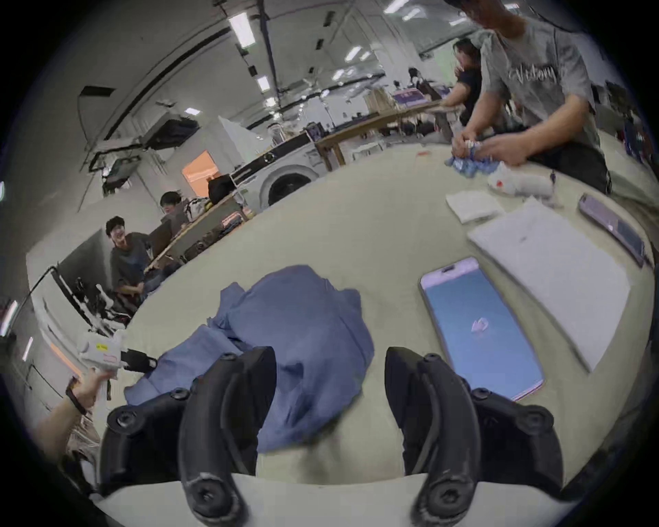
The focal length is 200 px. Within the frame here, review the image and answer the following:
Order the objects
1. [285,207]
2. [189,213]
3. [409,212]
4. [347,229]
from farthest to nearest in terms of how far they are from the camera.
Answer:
[189,213]
[285,207]
[347,229]
[409,212]

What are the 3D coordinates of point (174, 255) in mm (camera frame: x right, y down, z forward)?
(-1296, -69, 1293)

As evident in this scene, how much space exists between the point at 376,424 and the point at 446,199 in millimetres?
331

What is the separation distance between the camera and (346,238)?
34.3 centimetres

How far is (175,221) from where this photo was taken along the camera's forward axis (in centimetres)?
129.3

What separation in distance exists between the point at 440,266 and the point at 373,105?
4.634 ft

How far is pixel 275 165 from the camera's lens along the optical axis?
112.8 centimetres

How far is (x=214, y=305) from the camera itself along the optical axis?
1.267 feet

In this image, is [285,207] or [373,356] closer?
[373,356]

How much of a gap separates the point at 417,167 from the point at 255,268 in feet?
1.671

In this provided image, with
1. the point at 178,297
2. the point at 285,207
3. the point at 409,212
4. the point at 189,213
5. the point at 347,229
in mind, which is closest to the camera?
the point at 409,212

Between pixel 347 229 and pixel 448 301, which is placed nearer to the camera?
pixel 448 301

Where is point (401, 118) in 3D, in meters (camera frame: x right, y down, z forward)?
(0.512, -1.026, 1.072)

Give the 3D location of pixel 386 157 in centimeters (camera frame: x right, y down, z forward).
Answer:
(23.9, -44.4, 72.2)

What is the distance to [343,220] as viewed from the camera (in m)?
0.408

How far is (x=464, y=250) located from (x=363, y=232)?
17.3cm

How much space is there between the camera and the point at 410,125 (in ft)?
11.606

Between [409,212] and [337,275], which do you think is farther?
[409,212]

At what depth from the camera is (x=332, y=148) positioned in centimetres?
119.7

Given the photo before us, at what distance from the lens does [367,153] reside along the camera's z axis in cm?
195.1

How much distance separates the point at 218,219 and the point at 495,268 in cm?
152.3

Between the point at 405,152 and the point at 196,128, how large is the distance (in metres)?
6.636

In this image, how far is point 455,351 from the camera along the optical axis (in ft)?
0.405
